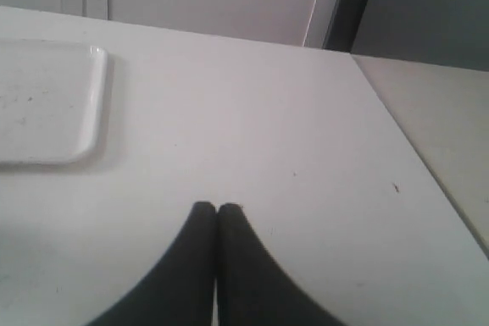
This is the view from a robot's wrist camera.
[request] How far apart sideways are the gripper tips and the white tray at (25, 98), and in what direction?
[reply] For the white tray at (25, 98): 21.5 centimeters left.
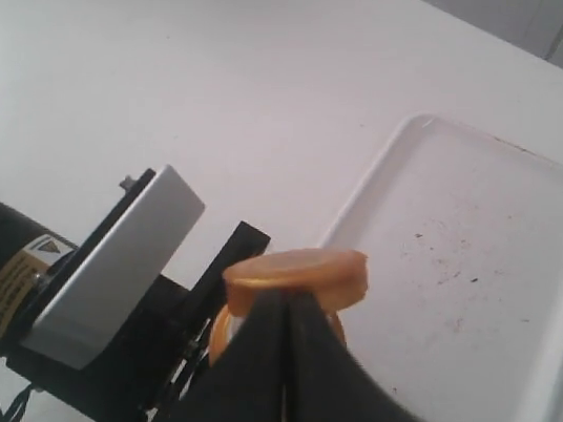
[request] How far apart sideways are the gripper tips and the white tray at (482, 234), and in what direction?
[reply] For the white tray at (482, 234): 16.8 centimeters right.
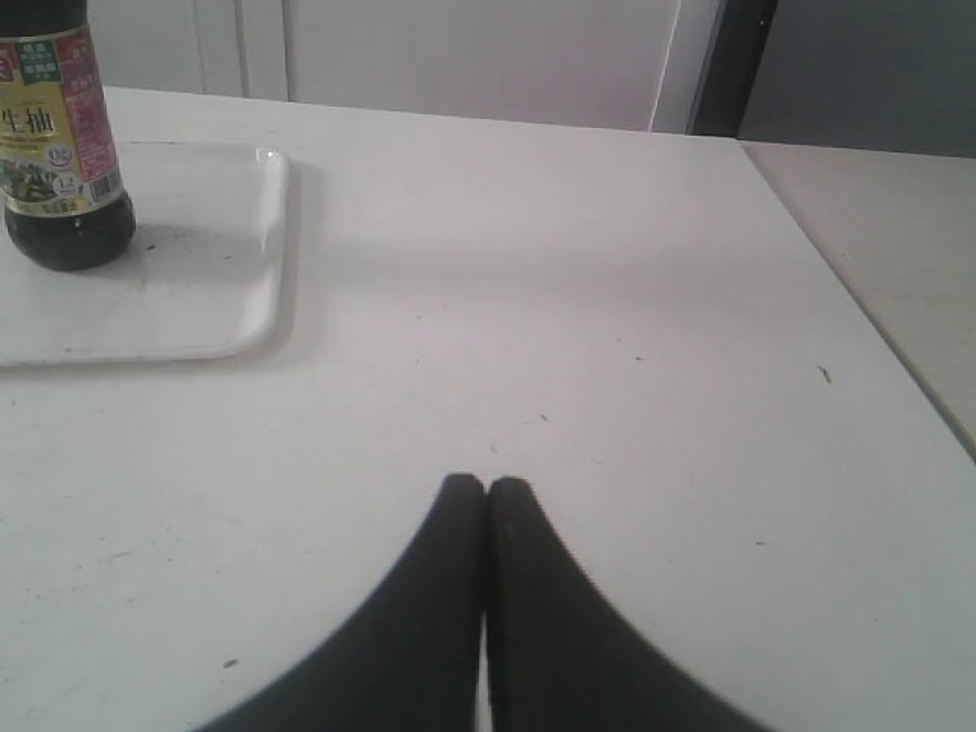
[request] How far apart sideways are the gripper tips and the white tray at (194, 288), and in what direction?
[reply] For the white tray at (194, 288): 16.7 centimeters left.
